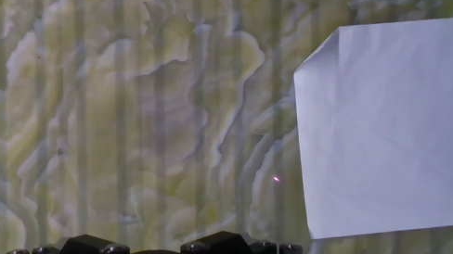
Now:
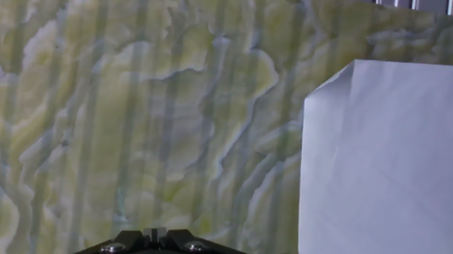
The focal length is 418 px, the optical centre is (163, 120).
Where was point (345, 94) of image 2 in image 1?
[335, 62]
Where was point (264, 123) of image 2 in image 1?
[256, 104]
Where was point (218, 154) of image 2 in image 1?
[214, 141]
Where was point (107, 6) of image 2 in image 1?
[82, 9]
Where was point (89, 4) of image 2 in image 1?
[65, 10]
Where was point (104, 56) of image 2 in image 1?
[87, 59]
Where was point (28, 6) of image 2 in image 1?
[5, 21]
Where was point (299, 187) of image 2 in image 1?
[300, 163]
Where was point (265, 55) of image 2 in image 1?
[247, 35]
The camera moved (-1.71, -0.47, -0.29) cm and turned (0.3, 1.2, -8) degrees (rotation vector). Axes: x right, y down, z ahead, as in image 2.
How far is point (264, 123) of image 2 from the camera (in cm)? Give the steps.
Match in image 1: (256, 104)
Lens distortion: small
Without the rotation = (256, 104) rotated by (-0.3, -1.2, 8) degrees = (248, 119)
Shift in x = 248 - 264 = -16 px
Pixels from centre = 248 - 163 = 85 px
Depth = (focal length * move right - pixels from centre * move ahead) / shift = (418 * (-1.71) - 85 * (-0.29)) / (-16) = (-714.78 - (-24.65)) / (-16) = -690.13 / (-16) = 43.1 cm
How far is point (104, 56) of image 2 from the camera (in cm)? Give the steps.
Match in image 1: (87, 59)
Lens distortion: small
Without the rotation = (87, 59) rotated by (-0.3, -1.2, 8) degrees = (87, 50)
Shift in x = 87 - 104 = -17 px
Pixels from centre = 87 - 163 = -76 px
Depth = (focal length * move right - pixels from centre * move ahead) / shift = (418 * (-1.71) - (-76) * (-0.29)) / (-17) = (-714.78 - 22.04) / (-17) = -736.82 / (-17) = 43.3 cm
